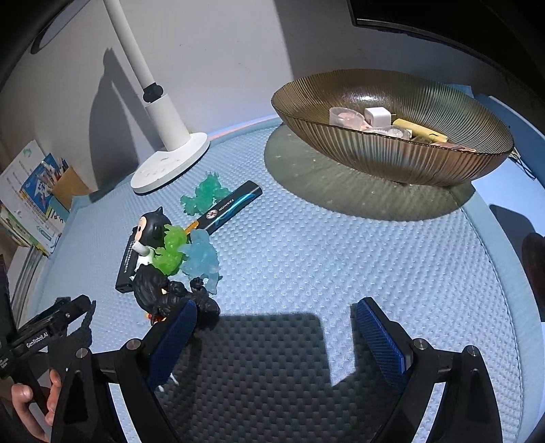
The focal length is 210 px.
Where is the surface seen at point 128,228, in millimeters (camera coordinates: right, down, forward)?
(-198, -16, 235)

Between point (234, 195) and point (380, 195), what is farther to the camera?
point (234, 195)

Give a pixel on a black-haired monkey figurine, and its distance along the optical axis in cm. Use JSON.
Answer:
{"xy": [150, 235], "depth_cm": 16.2}

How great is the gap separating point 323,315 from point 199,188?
17.6 cm

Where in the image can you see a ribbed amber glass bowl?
(392, 157)

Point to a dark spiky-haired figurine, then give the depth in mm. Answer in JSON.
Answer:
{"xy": [160, 290], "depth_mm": 136}

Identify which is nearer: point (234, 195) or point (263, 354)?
point (263, 354)

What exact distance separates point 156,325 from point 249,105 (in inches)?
15.32

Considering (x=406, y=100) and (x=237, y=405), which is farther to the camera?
(x=406, y=100)

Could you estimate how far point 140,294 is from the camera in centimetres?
13.1

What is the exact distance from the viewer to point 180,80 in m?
0.27

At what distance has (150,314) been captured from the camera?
13.5cm

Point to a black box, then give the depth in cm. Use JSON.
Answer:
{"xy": [124, 262], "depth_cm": 18.0}

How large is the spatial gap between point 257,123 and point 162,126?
162 mm

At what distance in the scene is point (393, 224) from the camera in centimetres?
14.5

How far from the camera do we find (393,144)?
96 millimetres

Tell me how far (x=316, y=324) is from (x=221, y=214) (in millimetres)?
122

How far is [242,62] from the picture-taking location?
0.27 meters

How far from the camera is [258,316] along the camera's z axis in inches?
5.14

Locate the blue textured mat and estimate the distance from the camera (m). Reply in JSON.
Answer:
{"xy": [341, 259], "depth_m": 0.140}

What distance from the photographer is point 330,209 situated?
0.555ft

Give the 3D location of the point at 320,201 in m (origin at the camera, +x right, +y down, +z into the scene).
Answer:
(0.040, -0.033, 0.177)
